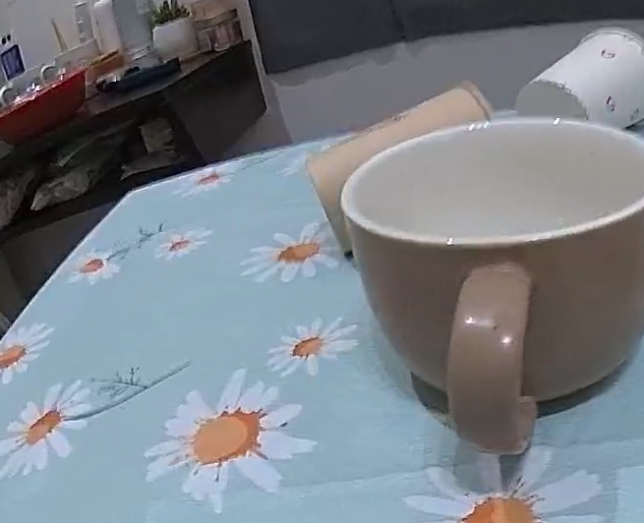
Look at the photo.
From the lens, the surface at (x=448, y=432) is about 7.1 in away.
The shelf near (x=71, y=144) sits 32.4 in from the camera.
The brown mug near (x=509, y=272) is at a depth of 5.3 in.
